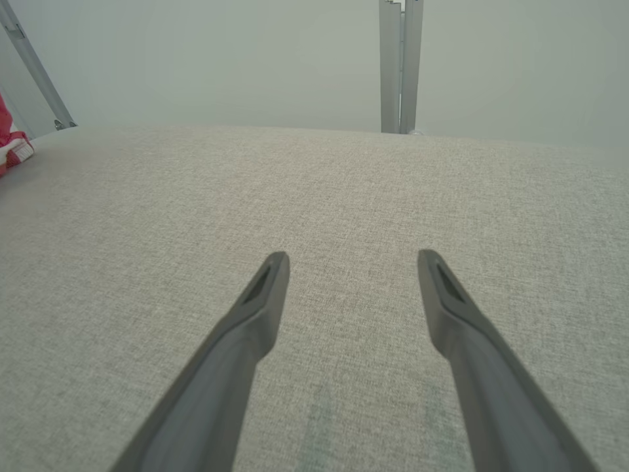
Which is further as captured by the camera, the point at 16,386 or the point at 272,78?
the point at 272,78

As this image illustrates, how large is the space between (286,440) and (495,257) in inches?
6.01

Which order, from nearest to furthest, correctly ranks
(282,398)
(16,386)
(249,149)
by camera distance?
(282,398) < (16,386) < (249,149)

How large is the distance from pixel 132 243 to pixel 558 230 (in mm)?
302

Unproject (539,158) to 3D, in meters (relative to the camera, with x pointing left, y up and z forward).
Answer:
(-0.211, 0.072, 0.284)

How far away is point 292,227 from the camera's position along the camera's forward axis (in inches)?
9.33

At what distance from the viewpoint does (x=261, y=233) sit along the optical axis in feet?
0.774

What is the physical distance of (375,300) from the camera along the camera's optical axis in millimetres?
179

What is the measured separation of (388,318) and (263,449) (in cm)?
8.3

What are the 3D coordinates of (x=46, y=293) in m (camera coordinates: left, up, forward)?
(0.179, -0.038, 0.226)

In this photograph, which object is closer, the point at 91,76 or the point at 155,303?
the point at 155,303

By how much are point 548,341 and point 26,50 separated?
51.71 inches

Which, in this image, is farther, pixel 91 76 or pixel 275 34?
pixel 91 76

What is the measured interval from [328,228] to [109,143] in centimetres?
36.8

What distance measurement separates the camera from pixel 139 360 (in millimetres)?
175

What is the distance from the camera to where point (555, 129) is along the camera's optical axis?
1.828ft

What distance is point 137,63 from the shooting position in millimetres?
813

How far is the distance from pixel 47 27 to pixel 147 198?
0.911 m

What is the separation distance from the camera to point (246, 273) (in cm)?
20.8

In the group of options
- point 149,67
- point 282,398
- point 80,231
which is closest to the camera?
point 282,398

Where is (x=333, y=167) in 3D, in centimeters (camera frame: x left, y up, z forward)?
(-1.9, 6.4, 30.3)

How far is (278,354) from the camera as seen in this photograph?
165 millimetres

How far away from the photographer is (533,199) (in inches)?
9.07
